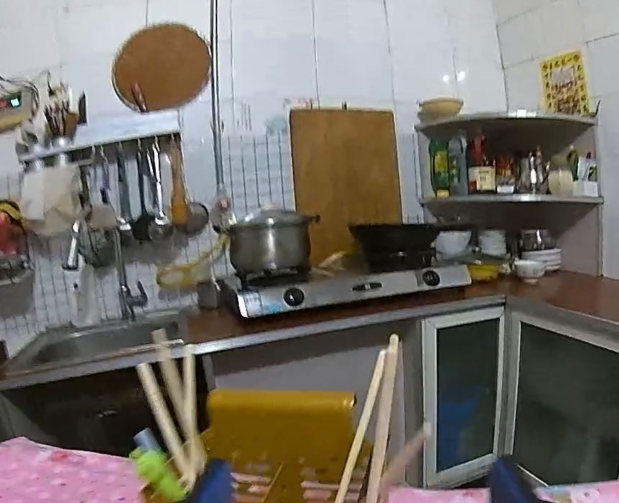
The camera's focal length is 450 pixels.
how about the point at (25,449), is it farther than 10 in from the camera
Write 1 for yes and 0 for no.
1
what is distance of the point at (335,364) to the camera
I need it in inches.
47.3
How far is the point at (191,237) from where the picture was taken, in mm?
1562
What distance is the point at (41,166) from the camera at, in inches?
51.9
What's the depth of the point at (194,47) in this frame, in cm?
150.9
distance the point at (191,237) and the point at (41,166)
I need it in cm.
61.9
